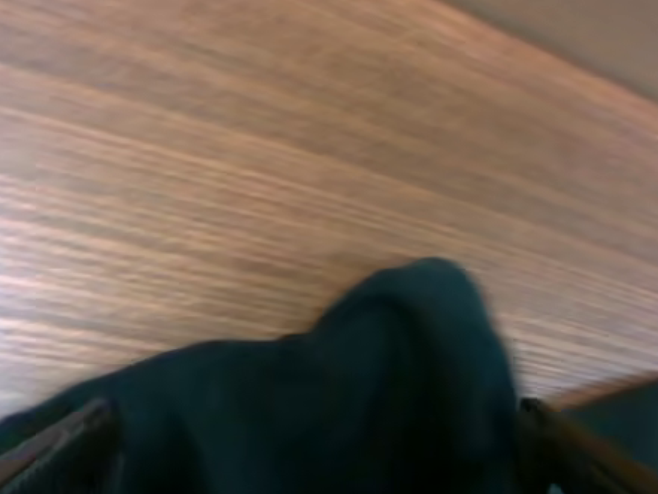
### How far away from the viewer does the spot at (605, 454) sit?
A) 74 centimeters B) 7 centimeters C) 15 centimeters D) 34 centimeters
B)

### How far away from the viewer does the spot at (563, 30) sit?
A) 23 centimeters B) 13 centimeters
A)

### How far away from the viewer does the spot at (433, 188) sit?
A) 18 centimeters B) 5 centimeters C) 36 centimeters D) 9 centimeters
A)

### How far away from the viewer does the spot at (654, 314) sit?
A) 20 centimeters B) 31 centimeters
A)

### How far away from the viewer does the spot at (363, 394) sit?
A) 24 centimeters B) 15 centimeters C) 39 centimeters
B)

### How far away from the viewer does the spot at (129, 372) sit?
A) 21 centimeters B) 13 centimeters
B)

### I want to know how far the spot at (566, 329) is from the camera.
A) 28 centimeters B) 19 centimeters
B)

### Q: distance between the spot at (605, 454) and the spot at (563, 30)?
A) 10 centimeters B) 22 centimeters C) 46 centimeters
B)

